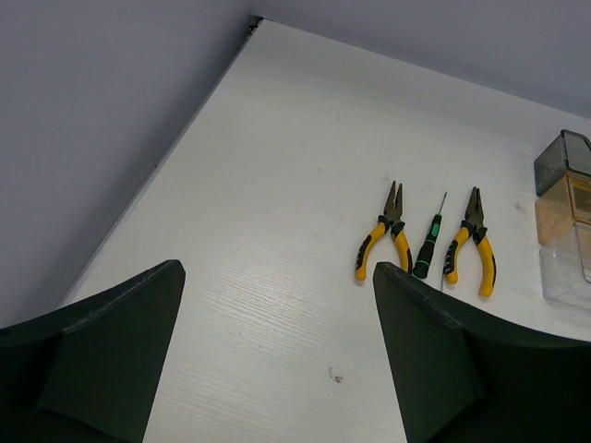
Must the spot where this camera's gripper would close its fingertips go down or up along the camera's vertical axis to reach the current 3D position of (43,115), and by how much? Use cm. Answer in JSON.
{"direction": "up", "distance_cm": 11.7}

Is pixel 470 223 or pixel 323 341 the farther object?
pixel 470 223

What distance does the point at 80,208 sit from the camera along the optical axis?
15.94 inches

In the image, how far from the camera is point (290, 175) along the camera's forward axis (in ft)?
1.60

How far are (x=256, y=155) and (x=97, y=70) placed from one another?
0.692ft

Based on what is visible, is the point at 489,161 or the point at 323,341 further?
the point at 489,161

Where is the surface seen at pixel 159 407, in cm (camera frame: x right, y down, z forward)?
(-12.3, 16.8, 33.2)

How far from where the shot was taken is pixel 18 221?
0.33 metres

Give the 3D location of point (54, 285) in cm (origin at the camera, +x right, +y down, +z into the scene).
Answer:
(-26.5, 6.5, 40.0)

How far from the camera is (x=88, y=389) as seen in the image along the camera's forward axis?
0.269 feet

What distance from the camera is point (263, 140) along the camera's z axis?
1.694 feet

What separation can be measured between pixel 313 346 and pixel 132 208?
0.884 feet

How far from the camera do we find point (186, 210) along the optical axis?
0.44m

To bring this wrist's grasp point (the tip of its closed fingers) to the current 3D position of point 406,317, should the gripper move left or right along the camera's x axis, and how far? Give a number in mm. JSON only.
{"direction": "right", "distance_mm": 41}

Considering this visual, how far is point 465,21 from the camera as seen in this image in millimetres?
591

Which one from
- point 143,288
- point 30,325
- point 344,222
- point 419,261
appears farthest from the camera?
point 344,222

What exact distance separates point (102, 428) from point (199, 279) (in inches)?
12.48

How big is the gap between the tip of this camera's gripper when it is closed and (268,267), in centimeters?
26.9

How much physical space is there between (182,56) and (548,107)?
2.029 feet

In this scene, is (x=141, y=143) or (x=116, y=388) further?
(x=141, y=143)

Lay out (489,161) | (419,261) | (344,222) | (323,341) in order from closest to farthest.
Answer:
(323,341) < (419,261) < (344,222) < (489,161)

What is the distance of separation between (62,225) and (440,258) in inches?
17.18

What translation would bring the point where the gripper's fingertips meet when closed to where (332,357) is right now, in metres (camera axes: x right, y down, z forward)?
(0.048, 0.118, 0.222)

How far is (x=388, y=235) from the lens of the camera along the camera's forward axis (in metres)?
0.45

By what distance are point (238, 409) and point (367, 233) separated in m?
0.25

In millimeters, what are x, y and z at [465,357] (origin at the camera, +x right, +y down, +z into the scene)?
(36, 27, 73)

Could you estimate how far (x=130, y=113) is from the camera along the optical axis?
0.44 meters
